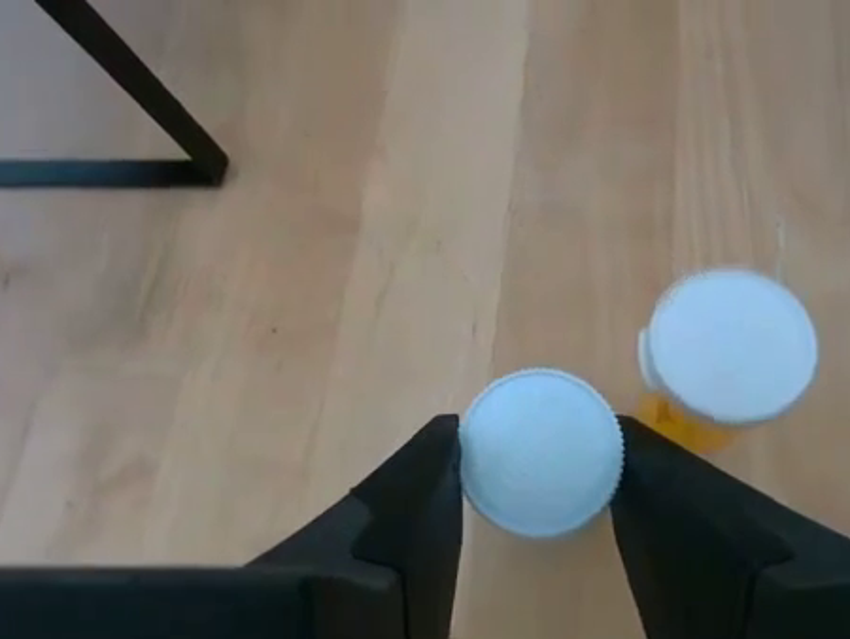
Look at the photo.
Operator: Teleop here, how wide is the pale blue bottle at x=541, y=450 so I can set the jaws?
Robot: 0.9 in
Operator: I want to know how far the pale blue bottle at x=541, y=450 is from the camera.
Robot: 3.6 in
